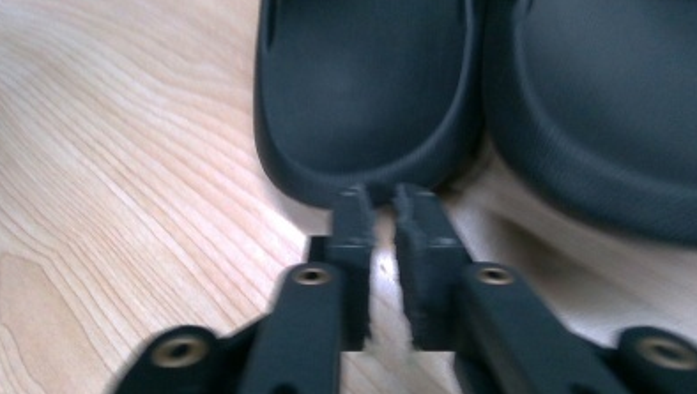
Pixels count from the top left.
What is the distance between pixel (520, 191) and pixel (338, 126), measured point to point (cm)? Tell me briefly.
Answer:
About 6.9 cm apart.
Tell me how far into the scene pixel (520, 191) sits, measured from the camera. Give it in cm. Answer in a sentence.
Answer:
It's 13.6 cm away.
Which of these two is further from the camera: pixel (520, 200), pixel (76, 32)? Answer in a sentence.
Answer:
The farther one is pixel (76, 32).
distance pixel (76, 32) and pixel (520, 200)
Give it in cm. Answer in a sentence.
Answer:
That's roughly 28.9 cm.
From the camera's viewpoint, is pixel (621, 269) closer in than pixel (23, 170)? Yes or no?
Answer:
Yes.
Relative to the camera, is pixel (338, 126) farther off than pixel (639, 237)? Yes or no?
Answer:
Yes.
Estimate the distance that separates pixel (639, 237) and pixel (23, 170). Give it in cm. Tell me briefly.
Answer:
Somewhere around 25.5 cm.
